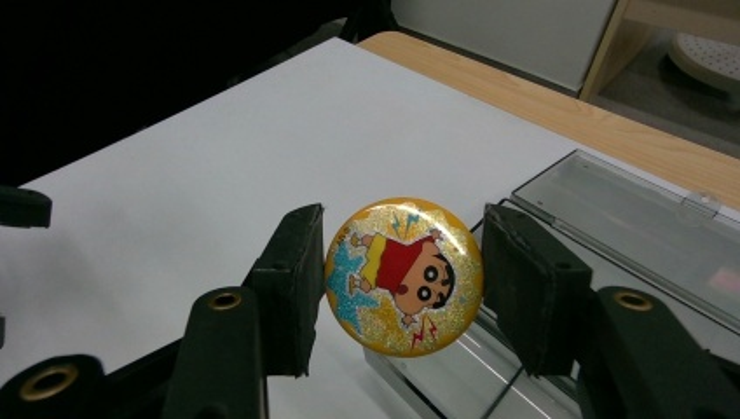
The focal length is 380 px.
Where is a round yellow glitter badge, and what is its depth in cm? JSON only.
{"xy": [404, 266], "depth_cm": 9.1}
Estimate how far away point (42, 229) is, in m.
0.289
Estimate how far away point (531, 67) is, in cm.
137.3
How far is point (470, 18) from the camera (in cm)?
137.8
